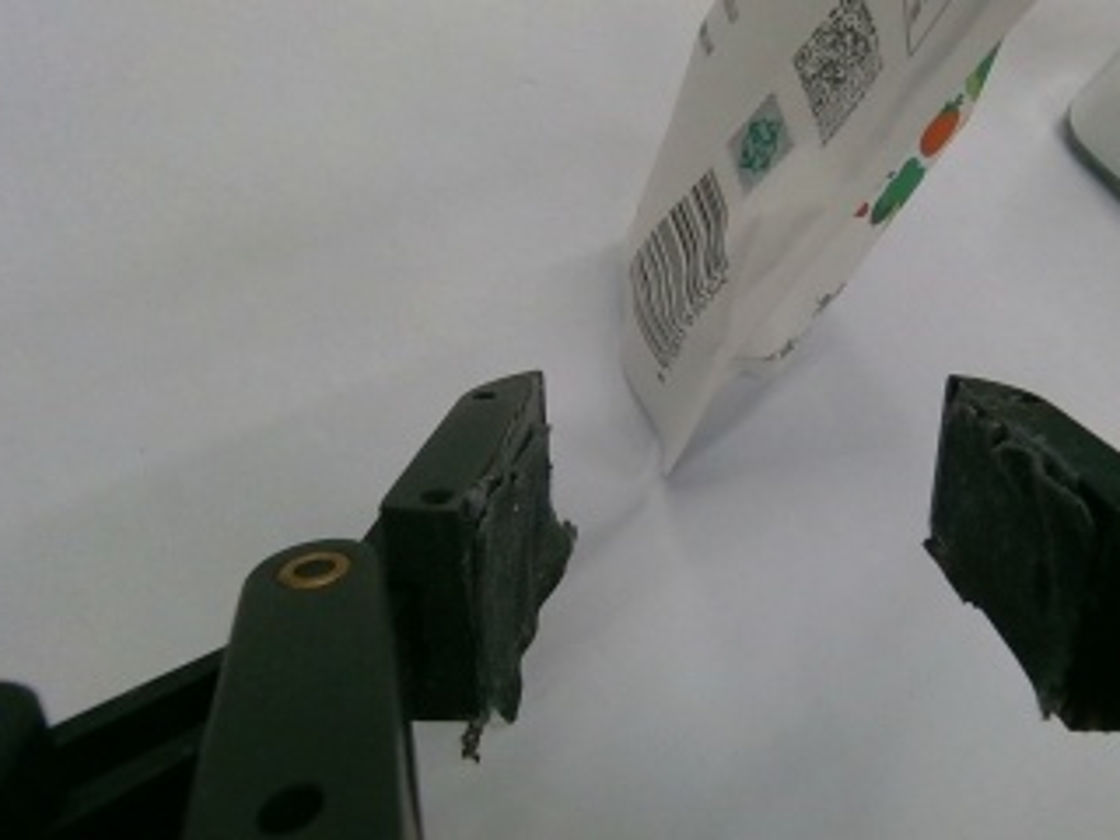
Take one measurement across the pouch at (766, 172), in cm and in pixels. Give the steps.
Actual size ≈ 4.6 cm
Opposite edges: (676, 106), (871, 249)
Size in pixels = √((871 − 676)² + (249 − 106)²) = 242 px
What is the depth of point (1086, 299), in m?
0.222
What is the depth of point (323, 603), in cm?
6.3
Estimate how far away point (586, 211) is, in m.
0.182
